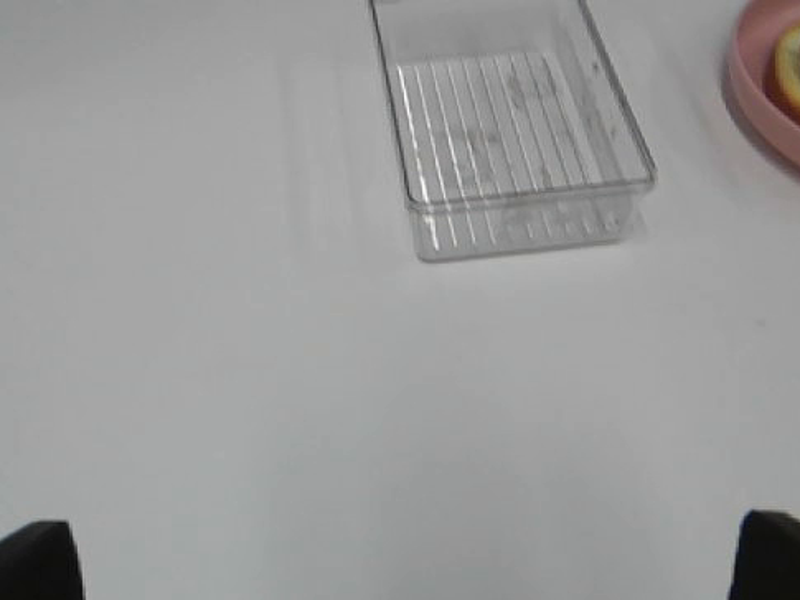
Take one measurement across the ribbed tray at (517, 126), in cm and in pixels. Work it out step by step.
Real size: about 13.9 cm
Edges: (397, 138), (624, 97)
Size in the image = sqrt((624 - 397)^2 + (138 - 97)^2) = 231 px
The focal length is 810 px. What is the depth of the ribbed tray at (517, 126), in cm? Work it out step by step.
Depth = focal length * real size / size in the image = 810 * 13.9 / 231 = 48.7 cm
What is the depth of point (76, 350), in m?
0.42
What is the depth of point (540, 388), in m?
0.41
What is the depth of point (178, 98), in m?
0.53
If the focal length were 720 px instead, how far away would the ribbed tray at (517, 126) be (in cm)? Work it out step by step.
Depth = focal length * real size / size in the image = 720 * 13.9 / 231 = 43.3 cm
